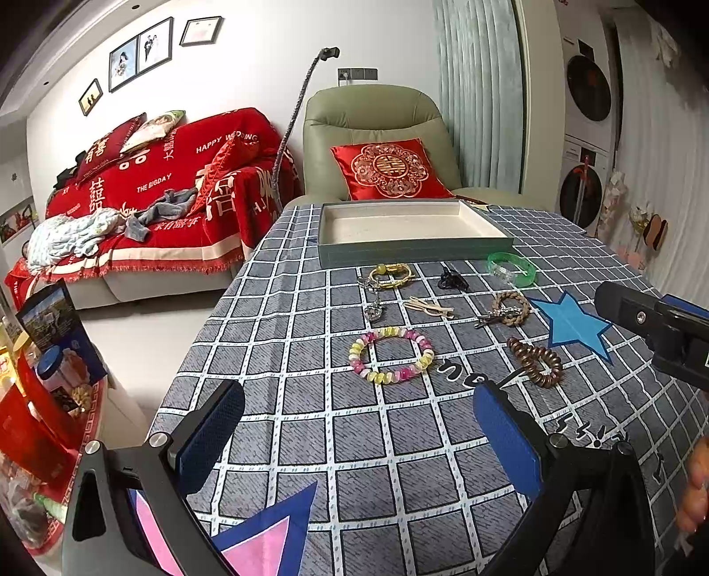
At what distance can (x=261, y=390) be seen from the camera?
0.685 ft

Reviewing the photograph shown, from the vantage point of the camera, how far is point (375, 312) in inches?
11.06

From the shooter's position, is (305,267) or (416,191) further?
(416,191)

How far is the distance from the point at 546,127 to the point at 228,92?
1.904m

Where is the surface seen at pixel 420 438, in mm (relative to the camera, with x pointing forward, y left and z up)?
(167, -43, -93)

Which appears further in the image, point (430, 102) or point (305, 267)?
point (430, 102)

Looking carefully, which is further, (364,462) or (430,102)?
(430,102)

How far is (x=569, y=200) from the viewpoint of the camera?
50.48 inches

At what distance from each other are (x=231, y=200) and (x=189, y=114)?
1270 mm

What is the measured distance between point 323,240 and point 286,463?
34.5 cm

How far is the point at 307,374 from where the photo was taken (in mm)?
223

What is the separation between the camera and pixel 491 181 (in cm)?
113.5

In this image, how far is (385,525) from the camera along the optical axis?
12.0 centimetres

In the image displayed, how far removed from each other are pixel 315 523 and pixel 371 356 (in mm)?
145

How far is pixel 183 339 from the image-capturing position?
1.062 metres

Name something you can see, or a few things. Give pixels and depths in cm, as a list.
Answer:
- tray (412, 253): 36.2 cm
- checked grey tablecloth (310, 399): 20.2 cm
- pendant (373, 306): 29.0 cm

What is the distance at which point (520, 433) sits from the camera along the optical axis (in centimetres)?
6.7

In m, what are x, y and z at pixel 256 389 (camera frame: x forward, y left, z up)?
(0.210, 0.085, -0.072)
